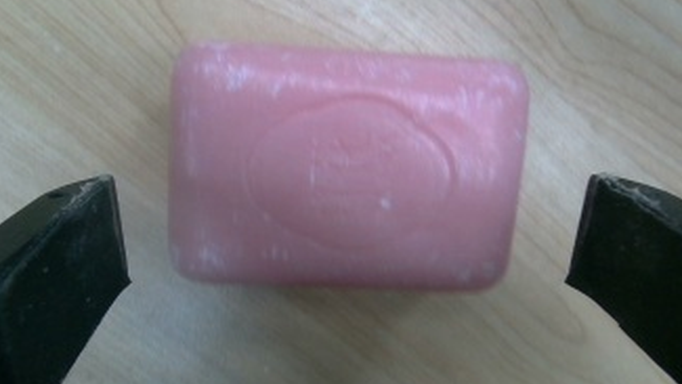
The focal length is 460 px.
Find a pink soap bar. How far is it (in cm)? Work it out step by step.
Pixel: (349, 150)
Edges: (170, 161), (518, 173)
Span in the image = √((518 - 170)² + (173 - 161)²) = 348 px
Actual span ≈ 7.4 cm
Depth = focal length · actual span / span in the image = 460 · 7.4 / 348 = 9.8 cm
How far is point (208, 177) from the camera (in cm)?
9.3
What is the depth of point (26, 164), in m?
0.121
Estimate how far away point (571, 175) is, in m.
0.127
